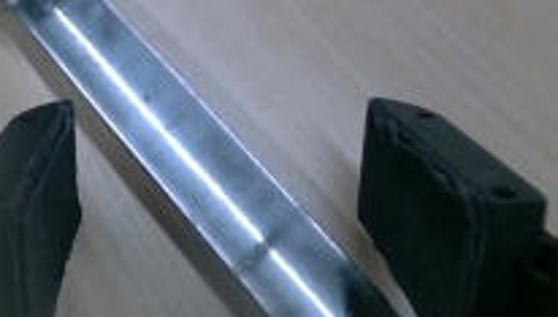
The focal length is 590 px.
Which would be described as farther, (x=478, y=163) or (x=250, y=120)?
(x=250, y=120)

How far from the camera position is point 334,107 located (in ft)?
0.418

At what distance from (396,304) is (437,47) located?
6.2cm

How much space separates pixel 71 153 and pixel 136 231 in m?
0.030

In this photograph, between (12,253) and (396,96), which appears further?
(396,96)

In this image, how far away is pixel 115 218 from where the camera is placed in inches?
4.55

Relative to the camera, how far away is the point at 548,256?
74 mm

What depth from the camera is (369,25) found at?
0.134 metres

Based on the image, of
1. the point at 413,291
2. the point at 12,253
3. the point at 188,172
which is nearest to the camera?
the point at 12,253

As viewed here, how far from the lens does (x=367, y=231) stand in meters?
0.103

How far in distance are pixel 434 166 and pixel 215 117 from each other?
55 mm

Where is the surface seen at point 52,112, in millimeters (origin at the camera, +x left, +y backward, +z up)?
(35, -87, 7)

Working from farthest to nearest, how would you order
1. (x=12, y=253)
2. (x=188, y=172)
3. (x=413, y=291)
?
(x=188, y=172), (x=413, y=291), (x=12, y=253)

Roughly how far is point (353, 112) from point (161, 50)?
0.143ft

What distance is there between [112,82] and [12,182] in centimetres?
5.3

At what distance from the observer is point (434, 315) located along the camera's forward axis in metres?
0.082

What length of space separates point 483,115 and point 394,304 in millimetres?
52

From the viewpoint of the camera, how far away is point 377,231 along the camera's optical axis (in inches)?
3.73

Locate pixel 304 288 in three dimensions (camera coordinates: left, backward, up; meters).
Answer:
(-0.003, -0.096, -0.020)

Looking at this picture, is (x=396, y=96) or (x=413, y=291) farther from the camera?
(x=396, y=96)

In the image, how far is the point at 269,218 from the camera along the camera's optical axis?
10.1 cm

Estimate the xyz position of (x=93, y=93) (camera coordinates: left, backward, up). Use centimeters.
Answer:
(3.9, -12.0, 1.4)

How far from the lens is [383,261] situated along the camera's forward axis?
0.325 ft
